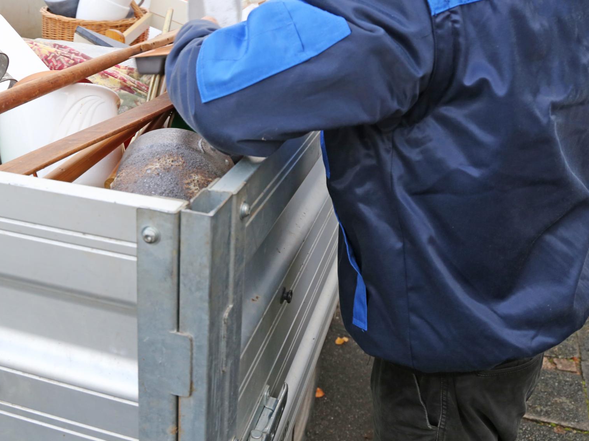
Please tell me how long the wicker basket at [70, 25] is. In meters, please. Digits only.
0.31
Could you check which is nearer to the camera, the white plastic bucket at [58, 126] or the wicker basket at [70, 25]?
white plastic bucket
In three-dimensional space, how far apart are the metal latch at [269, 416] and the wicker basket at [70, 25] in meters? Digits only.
1.49
